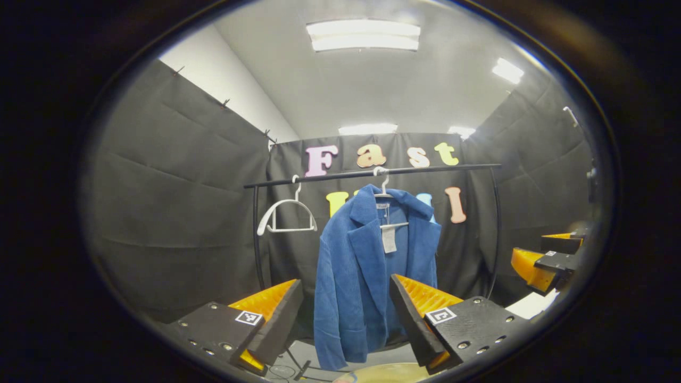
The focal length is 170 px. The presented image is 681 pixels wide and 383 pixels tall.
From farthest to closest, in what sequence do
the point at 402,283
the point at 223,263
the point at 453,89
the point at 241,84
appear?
the point at 453,89 > the point at 241,84 > the point at 223,263 > the point at 402,283

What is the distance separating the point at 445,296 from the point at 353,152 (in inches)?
54.04

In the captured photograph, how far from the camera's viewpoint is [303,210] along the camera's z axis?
1.190 m

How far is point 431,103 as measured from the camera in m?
2.224

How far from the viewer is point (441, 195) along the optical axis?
1.001 metres

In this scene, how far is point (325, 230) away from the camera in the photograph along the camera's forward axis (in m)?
0.365

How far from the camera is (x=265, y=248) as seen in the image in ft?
3.456

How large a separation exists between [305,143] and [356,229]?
4.279 ft

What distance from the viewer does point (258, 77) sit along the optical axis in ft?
5.559

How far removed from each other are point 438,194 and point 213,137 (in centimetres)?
156.9

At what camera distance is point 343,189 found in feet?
4.005

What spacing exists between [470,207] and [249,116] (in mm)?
2465

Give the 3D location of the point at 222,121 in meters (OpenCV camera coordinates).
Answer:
(-0.867, -0.606, 0.918)

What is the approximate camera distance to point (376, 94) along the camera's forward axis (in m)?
2.260

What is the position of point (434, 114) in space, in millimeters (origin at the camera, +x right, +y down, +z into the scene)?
(1738, -1663, 2486)

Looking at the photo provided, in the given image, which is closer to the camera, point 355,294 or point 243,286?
point 355,294

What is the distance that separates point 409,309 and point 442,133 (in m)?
1.476

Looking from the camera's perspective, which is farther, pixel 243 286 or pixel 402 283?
pixel 243 286

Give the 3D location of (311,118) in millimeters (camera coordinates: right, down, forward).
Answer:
(-553, -1623, 2912)

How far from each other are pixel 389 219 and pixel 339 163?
942 mm

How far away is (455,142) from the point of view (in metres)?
1.074

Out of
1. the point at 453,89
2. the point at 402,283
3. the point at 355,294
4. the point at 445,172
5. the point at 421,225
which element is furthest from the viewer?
the point at 453,89
